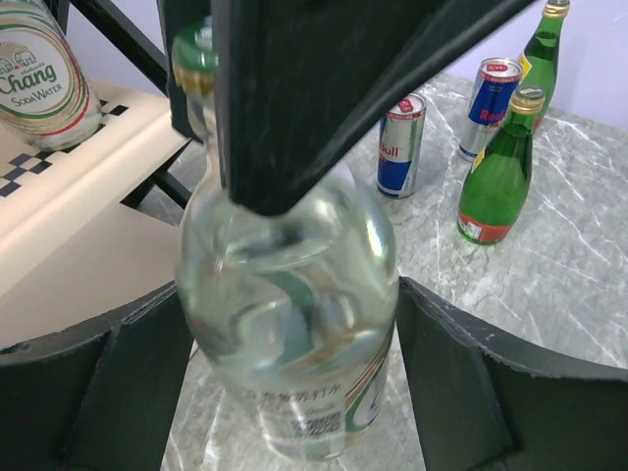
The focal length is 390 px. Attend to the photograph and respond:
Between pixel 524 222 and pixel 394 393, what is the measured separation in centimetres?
28.2

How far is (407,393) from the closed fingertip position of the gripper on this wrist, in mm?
268

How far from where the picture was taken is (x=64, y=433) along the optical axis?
0.07 metres

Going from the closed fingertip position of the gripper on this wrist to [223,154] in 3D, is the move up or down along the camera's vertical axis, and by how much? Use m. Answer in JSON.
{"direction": "up", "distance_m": 0.032}

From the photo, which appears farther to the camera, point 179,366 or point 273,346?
point 179,366

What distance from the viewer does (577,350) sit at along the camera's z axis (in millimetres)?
375

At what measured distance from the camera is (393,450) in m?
0.33

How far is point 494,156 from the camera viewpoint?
1.277 feet

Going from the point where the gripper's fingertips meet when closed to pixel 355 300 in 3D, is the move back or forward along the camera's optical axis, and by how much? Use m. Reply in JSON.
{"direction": "back", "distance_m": 0.047}

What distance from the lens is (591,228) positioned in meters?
0.47

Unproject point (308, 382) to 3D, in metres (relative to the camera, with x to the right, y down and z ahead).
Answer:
(-0.001, 0.040, 0.106)

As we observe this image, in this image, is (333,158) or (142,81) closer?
(333,158)

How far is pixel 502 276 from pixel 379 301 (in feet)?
1.26

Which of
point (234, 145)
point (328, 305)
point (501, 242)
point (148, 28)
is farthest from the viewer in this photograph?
point (148, 28)

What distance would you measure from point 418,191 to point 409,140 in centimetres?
10.0

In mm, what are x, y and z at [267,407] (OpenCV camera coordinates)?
(-14, 51, 116)

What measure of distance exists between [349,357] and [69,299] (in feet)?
1.44

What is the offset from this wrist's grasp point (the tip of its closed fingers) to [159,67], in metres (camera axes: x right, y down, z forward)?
(-0.113, -0.150, 0.146)

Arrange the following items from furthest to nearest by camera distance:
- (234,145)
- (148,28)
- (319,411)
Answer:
(148,28) → (319,411) → (234,145)

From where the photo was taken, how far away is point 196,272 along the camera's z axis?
0.320 feet

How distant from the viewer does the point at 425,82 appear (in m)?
0.06

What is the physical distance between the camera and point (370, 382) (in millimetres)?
123

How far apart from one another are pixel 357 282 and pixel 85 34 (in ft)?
1.90

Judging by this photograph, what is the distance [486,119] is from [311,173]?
51.9 centimetres

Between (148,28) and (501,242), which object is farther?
(148,28)

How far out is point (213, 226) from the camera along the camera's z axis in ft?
0.30

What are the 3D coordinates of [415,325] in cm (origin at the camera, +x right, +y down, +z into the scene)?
(3.2, 2.8, 12.1)
